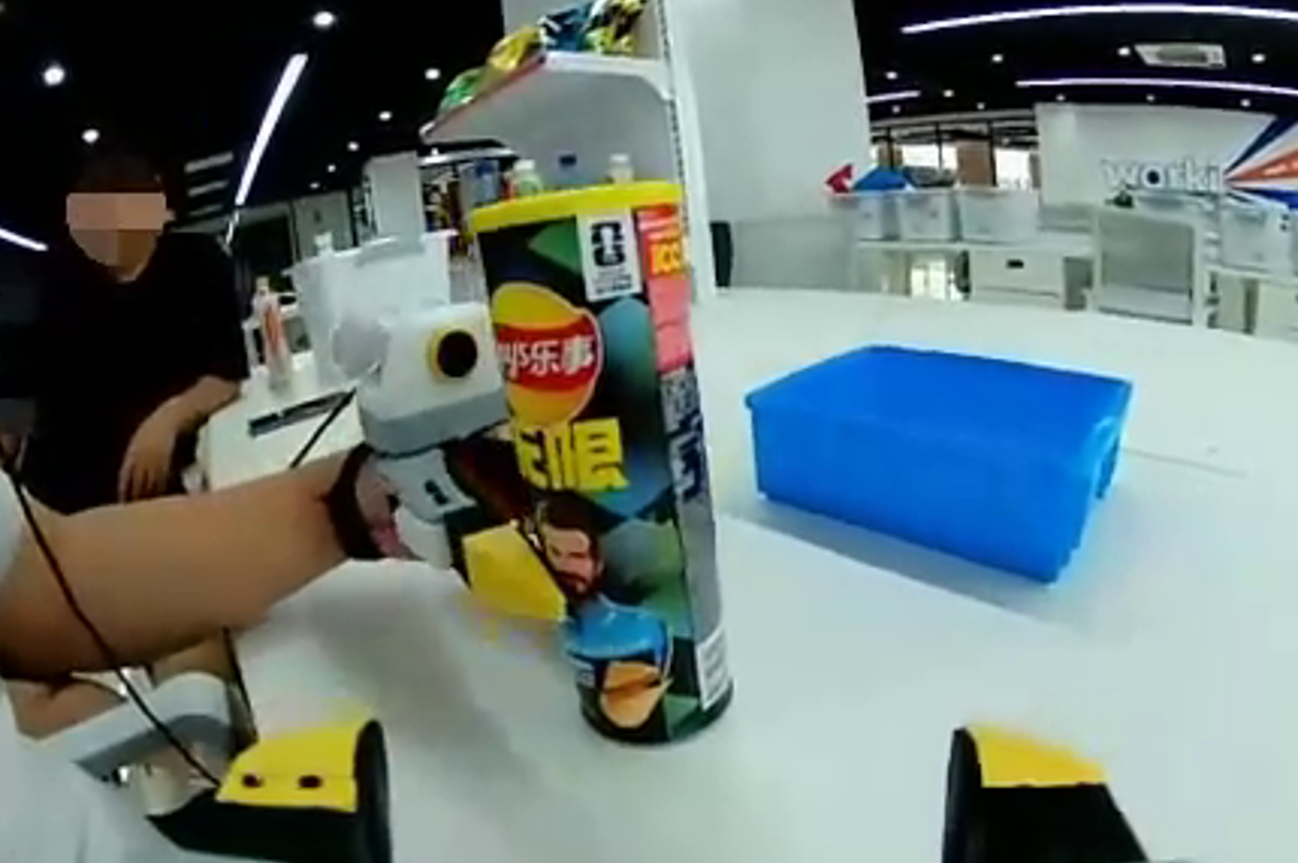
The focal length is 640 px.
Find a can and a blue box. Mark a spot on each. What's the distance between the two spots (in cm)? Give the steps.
Can: pixel (587, 267), depth ≈ 17.2 cm
Blue box: pixel (982, 457), depth ≈ 30.2 cm
Difference across the image ≈ 19.2 cm
Depth difference = 30.2 - 17.2 = 13.0 cm
Total distance = √(difference across the image² + depth difference²) = √(19.2² + 13.0²) = 23.2 cm
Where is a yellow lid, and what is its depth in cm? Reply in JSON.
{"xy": [605, 197], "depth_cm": 16.7}
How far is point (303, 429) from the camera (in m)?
0.772
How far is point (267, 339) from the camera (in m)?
1.263
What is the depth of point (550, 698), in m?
0.269
